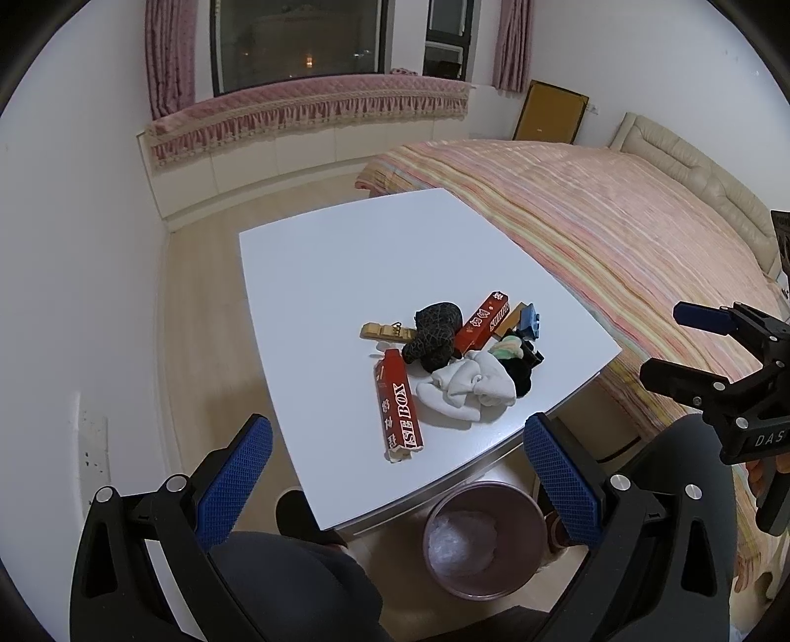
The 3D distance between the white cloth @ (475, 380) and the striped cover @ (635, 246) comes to 70.8 centimetres.
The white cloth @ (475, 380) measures 6.0 centimetres across.
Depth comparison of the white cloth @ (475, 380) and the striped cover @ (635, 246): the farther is the striped cover.
